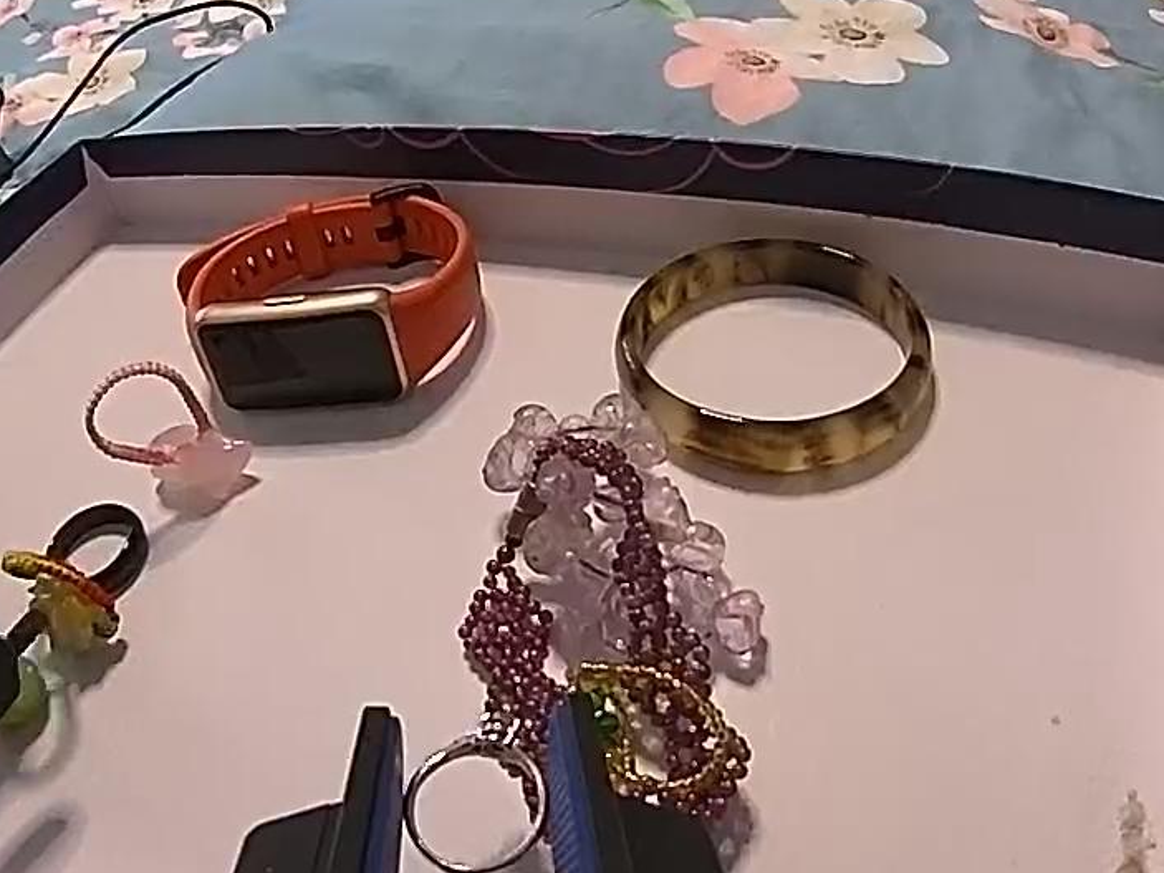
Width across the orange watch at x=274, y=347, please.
6.1 centimetres.
